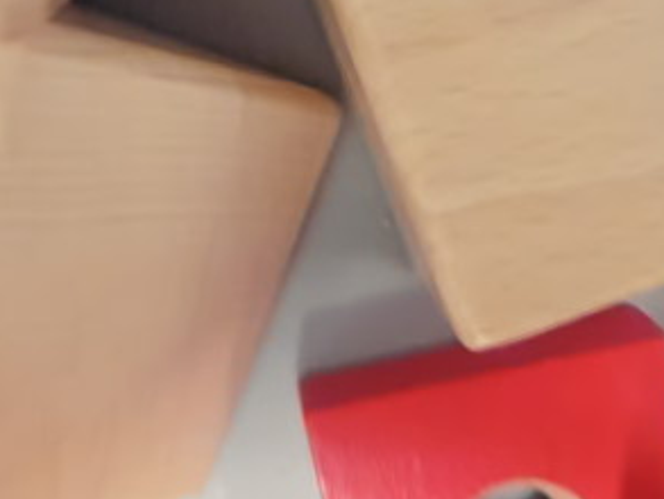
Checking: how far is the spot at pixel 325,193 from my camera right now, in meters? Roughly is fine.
0.11
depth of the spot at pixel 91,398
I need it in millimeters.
98
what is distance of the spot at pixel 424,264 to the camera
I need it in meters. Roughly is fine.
0.10
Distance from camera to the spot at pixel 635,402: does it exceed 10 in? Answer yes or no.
no
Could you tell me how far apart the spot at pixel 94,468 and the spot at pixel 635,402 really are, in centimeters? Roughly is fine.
5
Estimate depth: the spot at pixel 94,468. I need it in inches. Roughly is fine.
4
